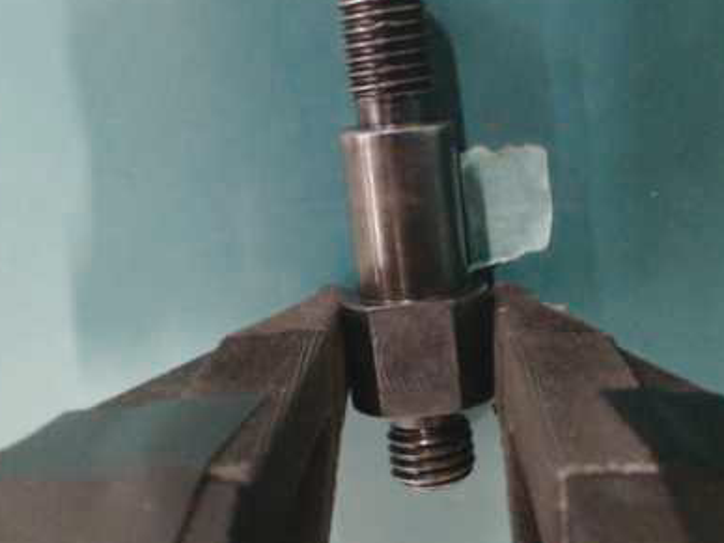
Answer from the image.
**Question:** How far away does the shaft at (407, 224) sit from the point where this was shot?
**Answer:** 0.155 m

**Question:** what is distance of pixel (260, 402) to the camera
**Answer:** 0.110 m

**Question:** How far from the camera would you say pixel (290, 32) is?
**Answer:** 0.161 m

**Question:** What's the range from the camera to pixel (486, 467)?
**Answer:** 0.177 m

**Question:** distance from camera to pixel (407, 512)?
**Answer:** 0.180 m

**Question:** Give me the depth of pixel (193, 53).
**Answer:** 0.163 m

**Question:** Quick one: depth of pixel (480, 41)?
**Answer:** 0.159 m

